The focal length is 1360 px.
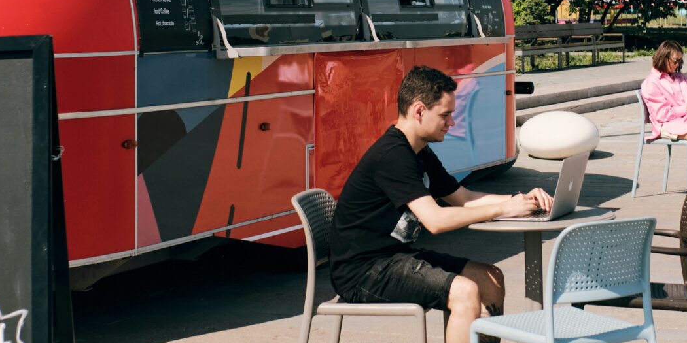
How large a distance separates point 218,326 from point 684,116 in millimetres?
6099

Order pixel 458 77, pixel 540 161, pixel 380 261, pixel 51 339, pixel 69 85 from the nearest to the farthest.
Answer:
pixel 51 339 < pixel 380 261 < pixel 69 85 < pixel 458 77 < pixel 540 161

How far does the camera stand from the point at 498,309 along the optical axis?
598 cm

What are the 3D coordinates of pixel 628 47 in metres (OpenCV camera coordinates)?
(9.05, -3.94, 42.67)

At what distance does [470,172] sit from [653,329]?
6742 mm

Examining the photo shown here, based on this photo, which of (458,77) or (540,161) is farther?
(540,161)

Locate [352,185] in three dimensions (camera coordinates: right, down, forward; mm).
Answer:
(41, 64, 6177)

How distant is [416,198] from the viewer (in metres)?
5.93

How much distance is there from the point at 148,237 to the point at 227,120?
94 cm

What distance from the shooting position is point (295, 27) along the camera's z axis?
883 centimetres

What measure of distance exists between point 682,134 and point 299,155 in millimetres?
4799

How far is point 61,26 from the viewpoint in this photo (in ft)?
23.1

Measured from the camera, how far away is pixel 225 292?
905 centimetres

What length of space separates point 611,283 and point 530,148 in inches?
204

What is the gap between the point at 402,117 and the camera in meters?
6.16

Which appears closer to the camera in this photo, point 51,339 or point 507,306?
point 51,339

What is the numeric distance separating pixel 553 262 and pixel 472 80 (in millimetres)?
6843

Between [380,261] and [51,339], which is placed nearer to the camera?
[51,339]

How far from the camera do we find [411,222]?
612 cm

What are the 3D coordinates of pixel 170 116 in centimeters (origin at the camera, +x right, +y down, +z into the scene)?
(-98, -31, 774)

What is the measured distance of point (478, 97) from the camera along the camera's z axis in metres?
12.0

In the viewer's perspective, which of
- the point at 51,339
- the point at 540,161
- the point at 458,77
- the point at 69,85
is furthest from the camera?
the point at 540,161

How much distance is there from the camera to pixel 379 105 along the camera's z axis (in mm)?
9970
